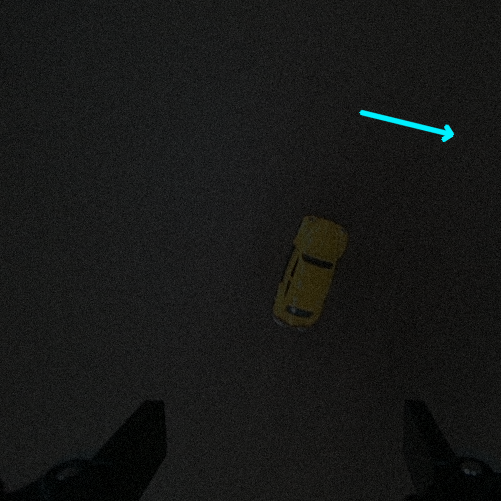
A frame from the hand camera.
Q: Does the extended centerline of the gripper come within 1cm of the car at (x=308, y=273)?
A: nope
